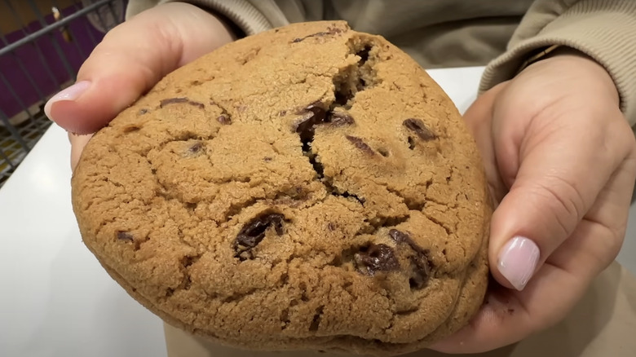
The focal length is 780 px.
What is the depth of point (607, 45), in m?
0.39
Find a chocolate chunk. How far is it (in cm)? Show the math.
Location: (415, 259)
Edges: (396, 229), (426, 283)
Size in the image = √((426 − 396)² + (283 − 229)²) = 62 px
Real size ≈ 2.2 cm
Distance = focal length × real size ÷ size in the image = 780 × 2.2 ÷ 62 = 27.7 cm
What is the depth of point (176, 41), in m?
0.39
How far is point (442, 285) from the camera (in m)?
0.28
